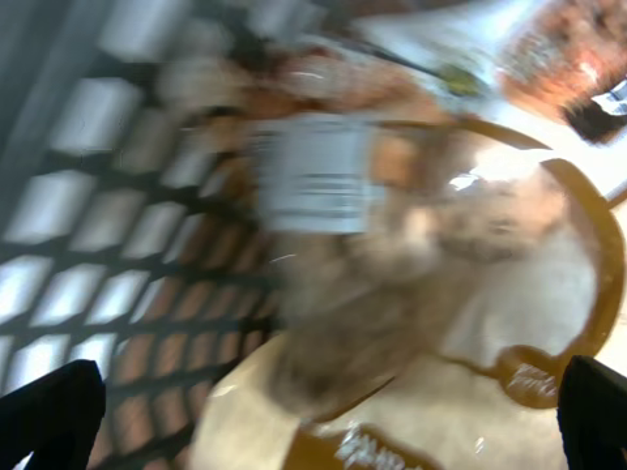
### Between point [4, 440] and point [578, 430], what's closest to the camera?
point [4, 440]

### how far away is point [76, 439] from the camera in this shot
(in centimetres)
8.7

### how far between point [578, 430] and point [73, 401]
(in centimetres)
10.4

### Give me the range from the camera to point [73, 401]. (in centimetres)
8.5

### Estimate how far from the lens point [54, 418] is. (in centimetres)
7.9

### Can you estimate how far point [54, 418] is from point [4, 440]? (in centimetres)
1.3

